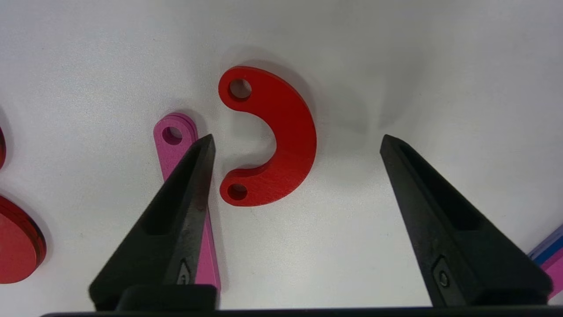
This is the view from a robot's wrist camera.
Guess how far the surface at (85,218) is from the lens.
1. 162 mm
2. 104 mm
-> 1
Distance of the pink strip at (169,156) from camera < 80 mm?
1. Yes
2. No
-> 2
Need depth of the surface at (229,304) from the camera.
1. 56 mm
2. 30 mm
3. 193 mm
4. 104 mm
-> 3
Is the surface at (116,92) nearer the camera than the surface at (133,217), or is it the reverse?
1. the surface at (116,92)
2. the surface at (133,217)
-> 1
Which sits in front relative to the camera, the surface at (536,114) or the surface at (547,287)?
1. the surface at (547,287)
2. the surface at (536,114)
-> 1
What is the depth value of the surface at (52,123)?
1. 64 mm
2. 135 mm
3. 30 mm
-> 2
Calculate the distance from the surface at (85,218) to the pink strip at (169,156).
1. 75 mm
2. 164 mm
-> 1
